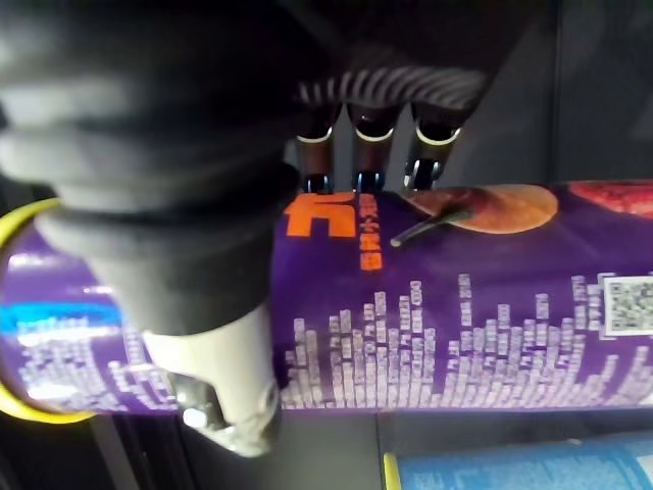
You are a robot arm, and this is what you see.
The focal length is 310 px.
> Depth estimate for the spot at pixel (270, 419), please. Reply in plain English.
The spot at pixel (270, 419) sits 0.082 meters from the camera.
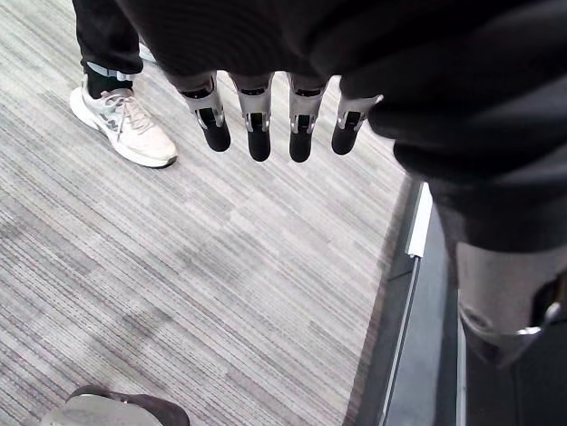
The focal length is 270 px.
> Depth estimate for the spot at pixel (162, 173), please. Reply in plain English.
The spot at pixel (162, 173) sits 0.692 meters from the camera.
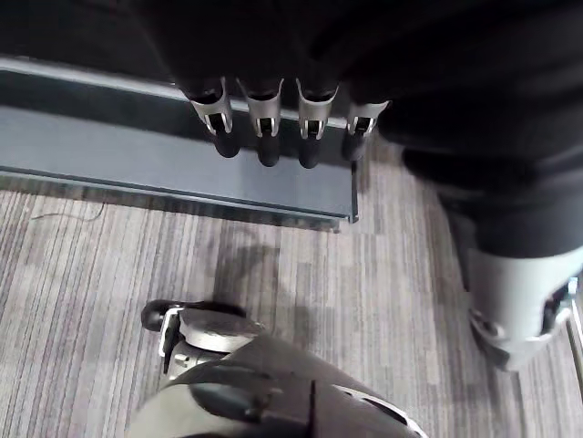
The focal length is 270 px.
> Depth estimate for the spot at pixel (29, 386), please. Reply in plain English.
The spot at pixel (29, 386) sits 0.443 meters from the camera.
